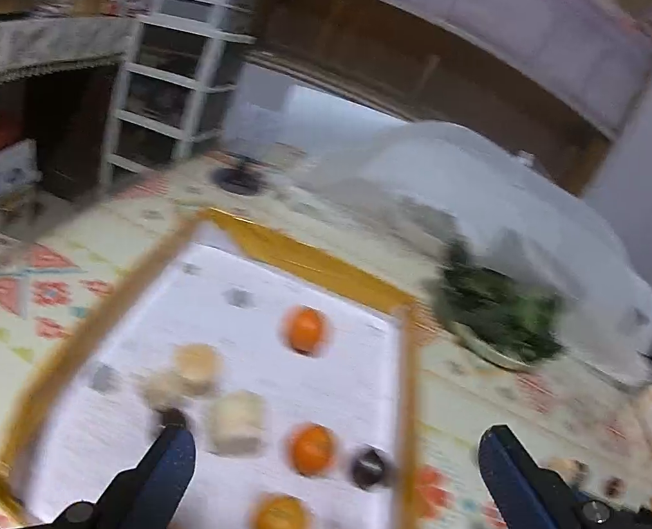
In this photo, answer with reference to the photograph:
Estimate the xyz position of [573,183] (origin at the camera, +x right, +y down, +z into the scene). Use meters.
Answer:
(1.033, -0.378, 1.413)

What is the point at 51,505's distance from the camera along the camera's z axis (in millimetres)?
146

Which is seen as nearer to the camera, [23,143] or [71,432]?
[71,432]

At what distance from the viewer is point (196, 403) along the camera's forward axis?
246 mm

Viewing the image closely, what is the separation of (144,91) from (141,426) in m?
1.505

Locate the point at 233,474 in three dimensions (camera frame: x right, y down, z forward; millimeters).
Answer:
(-58, 127, 213)

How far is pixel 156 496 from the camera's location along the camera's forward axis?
0.077 meters

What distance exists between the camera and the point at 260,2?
4.454 feet

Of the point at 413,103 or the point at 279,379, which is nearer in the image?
the point at 279,379

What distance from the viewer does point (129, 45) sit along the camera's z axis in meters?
1.242

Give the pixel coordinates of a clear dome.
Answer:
(469, 172)

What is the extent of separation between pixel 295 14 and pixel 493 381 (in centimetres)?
166.2

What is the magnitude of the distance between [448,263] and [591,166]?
1.339m

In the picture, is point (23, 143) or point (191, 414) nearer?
point (191, 414)

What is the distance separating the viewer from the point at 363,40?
147.1 cm

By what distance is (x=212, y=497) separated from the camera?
0.195 metres

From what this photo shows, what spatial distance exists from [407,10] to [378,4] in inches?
8.36

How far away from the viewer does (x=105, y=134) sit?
1.420m
